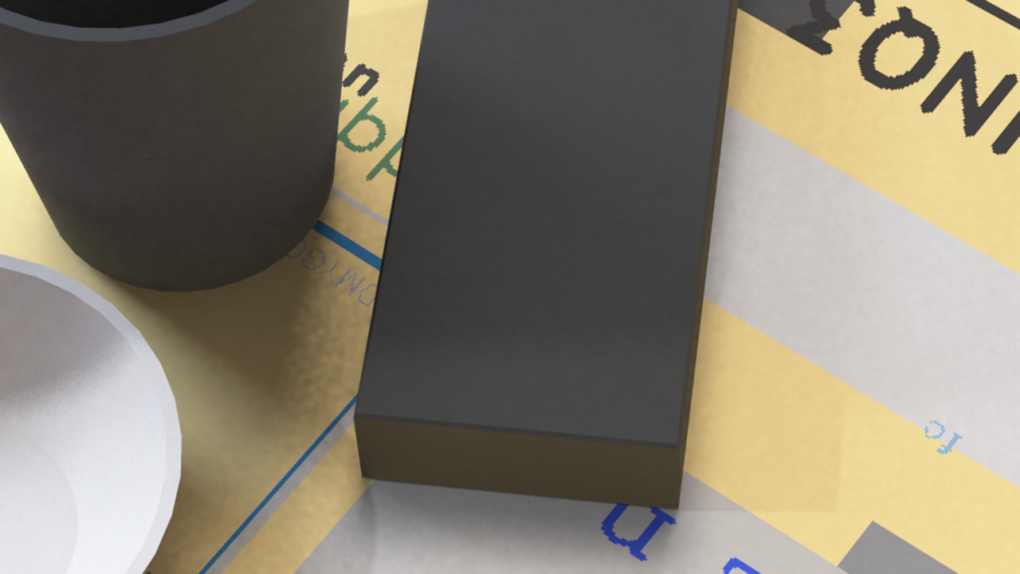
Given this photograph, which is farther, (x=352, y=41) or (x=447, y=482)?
(x=352, y=41)

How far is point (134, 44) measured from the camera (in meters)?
0.61

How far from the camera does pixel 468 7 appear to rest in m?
0.72

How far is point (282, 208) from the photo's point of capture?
0.70m

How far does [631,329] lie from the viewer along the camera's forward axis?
67.3 cm

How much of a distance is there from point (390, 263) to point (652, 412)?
0.210 ft

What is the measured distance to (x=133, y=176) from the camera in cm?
66.3

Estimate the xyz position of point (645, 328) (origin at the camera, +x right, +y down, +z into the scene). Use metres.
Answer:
(0.027, 0.008, 0.673)

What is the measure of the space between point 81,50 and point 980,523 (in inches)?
8.12

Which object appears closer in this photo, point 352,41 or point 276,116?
point 276,116

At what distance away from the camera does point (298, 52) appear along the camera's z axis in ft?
2.12

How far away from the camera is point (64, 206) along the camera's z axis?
0.69 m

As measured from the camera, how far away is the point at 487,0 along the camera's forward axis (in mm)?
718

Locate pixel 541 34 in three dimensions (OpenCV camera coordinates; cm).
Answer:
(0.7, -5.4, 71.3)

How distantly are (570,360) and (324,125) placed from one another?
0.07 m

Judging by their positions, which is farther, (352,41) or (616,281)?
(352,41)

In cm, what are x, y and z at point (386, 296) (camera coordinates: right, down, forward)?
(-2.5, 0.2, 67.9)

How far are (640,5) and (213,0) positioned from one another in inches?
3.68

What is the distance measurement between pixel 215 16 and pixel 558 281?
0.10 metres

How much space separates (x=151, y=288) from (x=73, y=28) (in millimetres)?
109

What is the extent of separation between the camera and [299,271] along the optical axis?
714 millimetres
